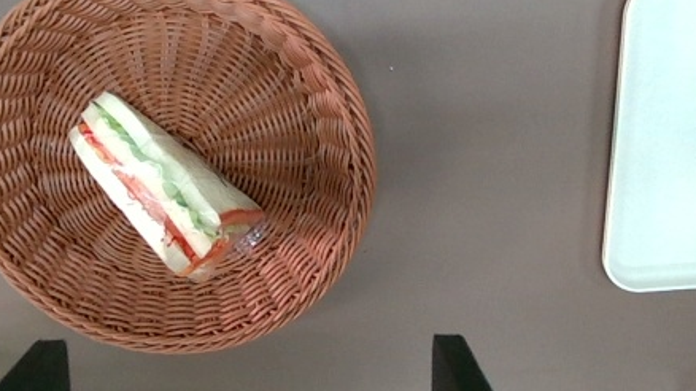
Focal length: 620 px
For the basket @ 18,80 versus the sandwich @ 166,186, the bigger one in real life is the basket.
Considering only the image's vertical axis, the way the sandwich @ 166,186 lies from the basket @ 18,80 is down.
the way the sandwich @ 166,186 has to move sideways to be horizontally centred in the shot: right.
